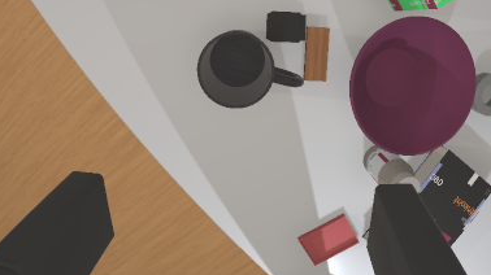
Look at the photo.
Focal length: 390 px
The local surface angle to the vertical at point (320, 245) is 90 deg.
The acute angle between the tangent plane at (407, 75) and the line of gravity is 90 deg.
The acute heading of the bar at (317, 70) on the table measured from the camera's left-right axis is 88 deg.
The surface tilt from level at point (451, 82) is 62 deg.
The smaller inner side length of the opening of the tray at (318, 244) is 4.9 centimeters.
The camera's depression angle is 73 deg.
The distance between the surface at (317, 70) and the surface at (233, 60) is 10.1 centimeters.
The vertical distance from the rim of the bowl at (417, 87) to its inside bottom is 7.2 centimeters.
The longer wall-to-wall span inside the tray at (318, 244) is 6.9 centimeters.
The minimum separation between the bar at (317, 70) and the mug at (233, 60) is 2.8 centimeters.
